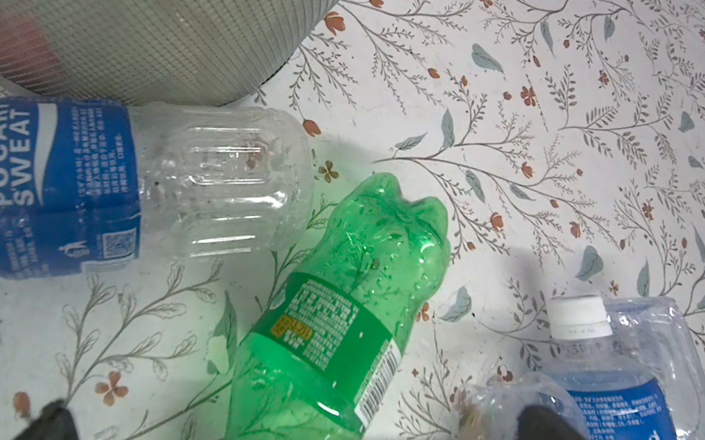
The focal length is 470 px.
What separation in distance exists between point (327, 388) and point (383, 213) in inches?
2.90

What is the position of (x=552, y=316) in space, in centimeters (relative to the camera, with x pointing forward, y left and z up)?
(28.9, -11.4, -5.0)

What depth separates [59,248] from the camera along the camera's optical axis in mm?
148

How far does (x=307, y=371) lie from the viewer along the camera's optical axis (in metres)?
0.180

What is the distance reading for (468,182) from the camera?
31.2 cm

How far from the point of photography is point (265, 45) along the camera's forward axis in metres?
0.170

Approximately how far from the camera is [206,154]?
17.2cm

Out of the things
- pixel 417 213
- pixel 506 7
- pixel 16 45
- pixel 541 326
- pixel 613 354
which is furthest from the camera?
pixel 506 7

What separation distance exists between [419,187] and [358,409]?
14.4 centimetres

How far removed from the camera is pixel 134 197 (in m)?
0.154

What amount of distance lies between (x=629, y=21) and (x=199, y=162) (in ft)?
1.489

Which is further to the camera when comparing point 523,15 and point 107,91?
point 523,15

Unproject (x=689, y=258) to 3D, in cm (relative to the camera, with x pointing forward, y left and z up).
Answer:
(41.0, -27.1, -2.6)

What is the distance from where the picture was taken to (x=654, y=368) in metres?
0.286

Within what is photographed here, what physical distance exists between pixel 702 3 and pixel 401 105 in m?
0.455

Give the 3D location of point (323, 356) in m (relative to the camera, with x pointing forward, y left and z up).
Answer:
(0.182, 0.012, -0.047)

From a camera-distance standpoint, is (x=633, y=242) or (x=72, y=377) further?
(x=633, y=242)

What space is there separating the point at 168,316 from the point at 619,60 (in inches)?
16.75

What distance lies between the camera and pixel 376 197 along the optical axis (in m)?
0.219

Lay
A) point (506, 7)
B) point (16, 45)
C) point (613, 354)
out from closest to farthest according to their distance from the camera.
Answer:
point (16, 45) → point (613, 354) → point (506, 7)

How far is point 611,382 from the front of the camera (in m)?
0.264

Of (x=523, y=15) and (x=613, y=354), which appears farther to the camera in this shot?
(x=523, y=15)

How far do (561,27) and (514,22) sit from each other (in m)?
0.055
